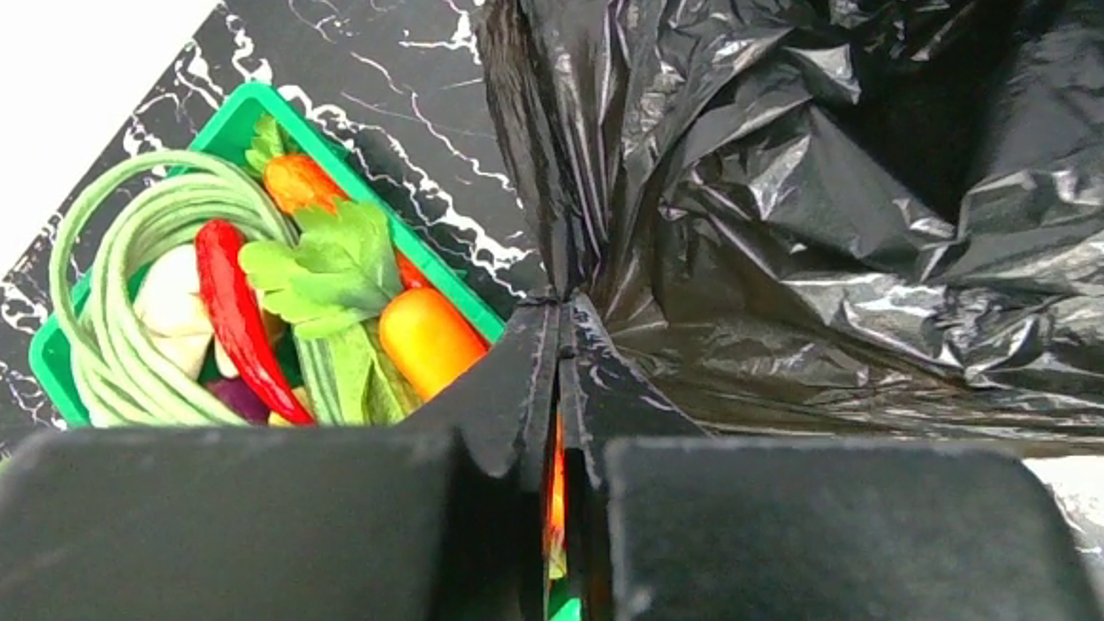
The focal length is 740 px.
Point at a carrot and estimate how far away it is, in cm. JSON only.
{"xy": [426, 338], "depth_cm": 39.8}
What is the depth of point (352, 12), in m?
0.539
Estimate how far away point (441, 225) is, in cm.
48.9
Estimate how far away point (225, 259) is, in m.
0.460
